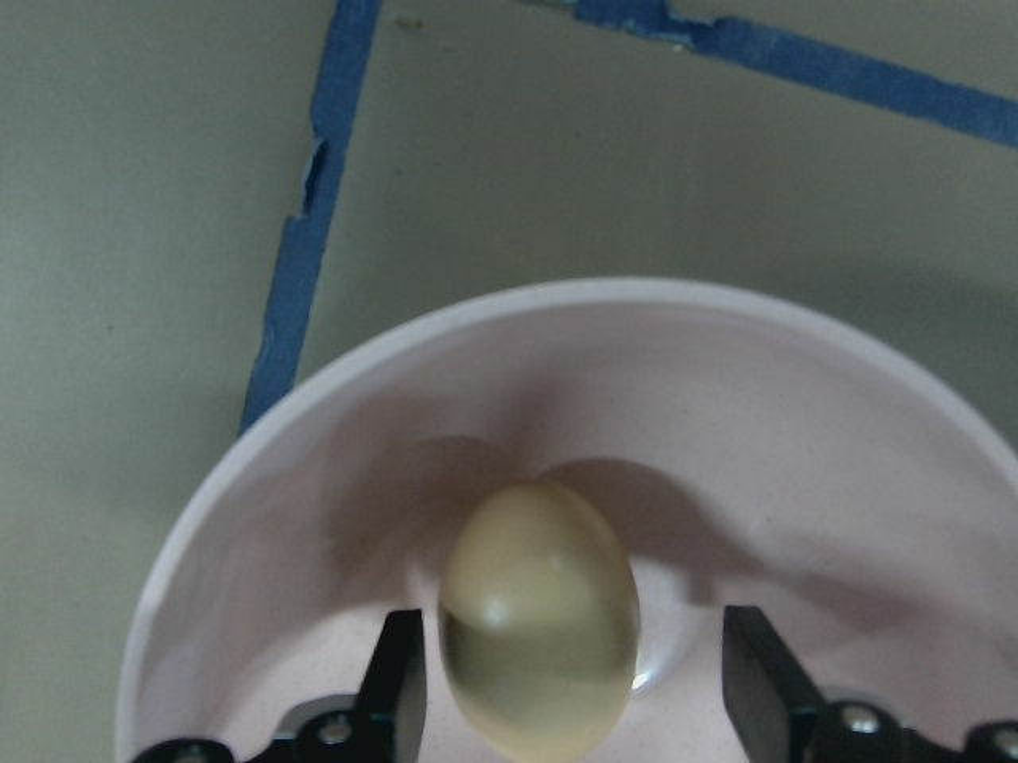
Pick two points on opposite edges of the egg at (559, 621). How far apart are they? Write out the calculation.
Actual size ≈ 3.9 cm
Opposite edges: (439, 621), (638, 621)
Size in the image = 638 - 439 = 199 px
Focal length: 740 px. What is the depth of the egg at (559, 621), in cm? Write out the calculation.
Depth = focal length * actual size / size in the image = 740 * 3.9 / 199 = 14.5 cm
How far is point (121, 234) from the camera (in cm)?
16.6
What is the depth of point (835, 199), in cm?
16.6
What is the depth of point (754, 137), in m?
0.164
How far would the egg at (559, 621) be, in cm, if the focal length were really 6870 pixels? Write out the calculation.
Depth = focal length * actual size / size in the image = 6870 * 3.9 / 199 = 134.6 cm
